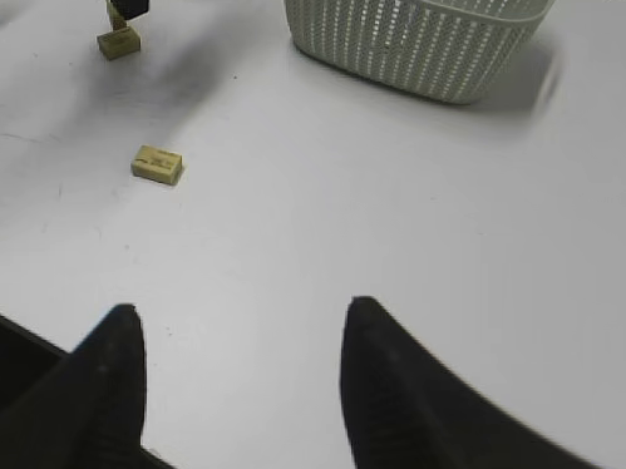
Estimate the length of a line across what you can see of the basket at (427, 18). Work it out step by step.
Real span ≈ 19.0 cm
Edges: (289, 23), (540, 23)
Span in the image = 540 - 289 = 251 px
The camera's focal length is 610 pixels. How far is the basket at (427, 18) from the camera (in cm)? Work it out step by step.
Depth = focal length * real span / span in the image = 610 * 19.0 / 251 = 46.2 cm
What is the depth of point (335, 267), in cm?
39.9
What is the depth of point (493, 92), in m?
0.510
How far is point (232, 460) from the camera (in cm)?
32.4
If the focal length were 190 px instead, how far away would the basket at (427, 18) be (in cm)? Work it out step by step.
Depth = focal length * real span / span in the image = 190 * 19.0 / 251 = 14.4 cm
